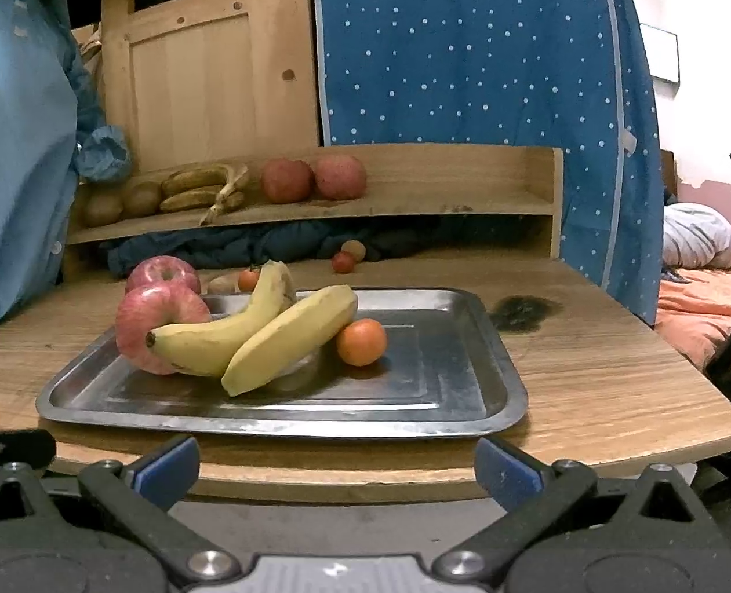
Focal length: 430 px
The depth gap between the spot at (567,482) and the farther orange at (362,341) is 0.189 metres.
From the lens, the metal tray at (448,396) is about 0.238 metres away.
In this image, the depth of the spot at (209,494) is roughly 0.181 metres.
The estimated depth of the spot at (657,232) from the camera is 0.513 metres.
